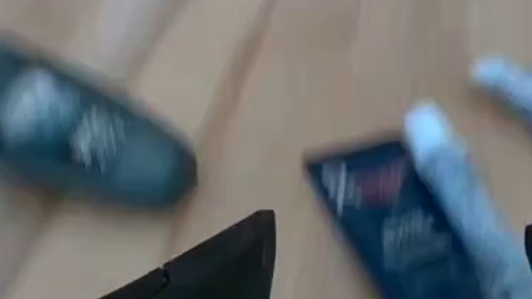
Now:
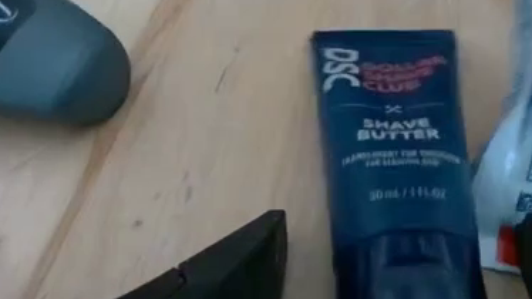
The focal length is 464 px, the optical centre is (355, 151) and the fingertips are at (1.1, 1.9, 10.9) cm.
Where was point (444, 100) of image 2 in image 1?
[425, 196]
